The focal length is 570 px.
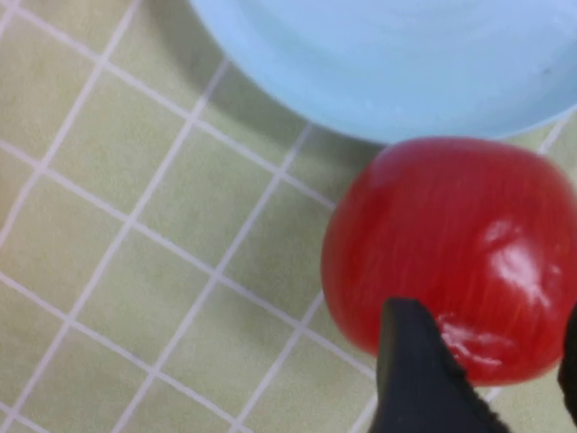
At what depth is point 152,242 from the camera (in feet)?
0.739

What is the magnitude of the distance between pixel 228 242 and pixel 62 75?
8.9 centimetres

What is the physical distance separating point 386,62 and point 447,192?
0.082 m

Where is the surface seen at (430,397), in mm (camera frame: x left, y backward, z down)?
(-18, -73, 23)

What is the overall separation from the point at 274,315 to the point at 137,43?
11.7 centimetres

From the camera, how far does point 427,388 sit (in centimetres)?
7.6

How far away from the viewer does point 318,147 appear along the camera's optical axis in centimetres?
21.9

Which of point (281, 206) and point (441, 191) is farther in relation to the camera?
point (281, 206)

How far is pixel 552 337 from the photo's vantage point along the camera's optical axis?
143 mm

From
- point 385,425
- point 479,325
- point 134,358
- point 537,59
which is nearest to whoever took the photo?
point 385,425

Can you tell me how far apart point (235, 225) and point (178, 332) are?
4.9 cm

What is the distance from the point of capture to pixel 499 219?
142 mm

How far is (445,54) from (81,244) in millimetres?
156

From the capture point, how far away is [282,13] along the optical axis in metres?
0.210

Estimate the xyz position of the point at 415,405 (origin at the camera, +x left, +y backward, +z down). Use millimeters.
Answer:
(-16, -71, 23)

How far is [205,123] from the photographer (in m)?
0.219

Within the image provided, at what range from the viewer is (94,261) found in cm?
22.7

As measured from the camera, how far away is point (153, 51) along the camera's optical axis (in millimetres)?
217

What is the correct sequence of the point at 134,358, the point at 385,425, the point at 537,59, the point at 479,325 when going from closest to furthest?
the point at 385,425 → the point at 479,325 → the point at 537,59 → the point at 134,358

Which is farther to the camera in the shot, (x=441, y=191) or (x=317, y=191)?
(x=317, y=191)

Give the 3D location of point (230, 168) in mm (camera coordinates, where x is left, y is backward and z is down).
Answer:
(22, -221, -18)

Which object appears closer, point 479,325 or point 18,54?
point 479,325
